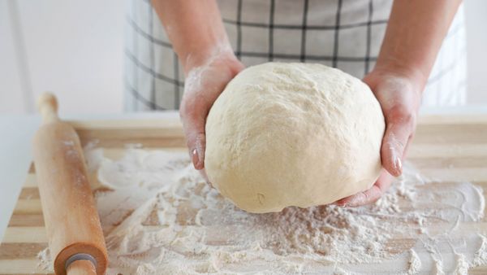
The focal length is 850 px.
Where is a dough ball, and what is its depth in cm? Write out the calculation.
Position in the image: (292, 137)
Edges: (206, 149), (383, 124)
Size in pixels = sqrt((383 - 206)^2 + (149 - 124)^2) = 179 px
True size ≈ 21.0 cm
Distance = focal length * true size / size in pixels = 850 * 21.0 / 179 = 99.7 cm
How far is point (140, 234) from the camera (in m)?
1.069
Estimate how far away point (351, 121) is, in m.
1.011
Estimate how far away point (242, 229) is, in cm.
107.2
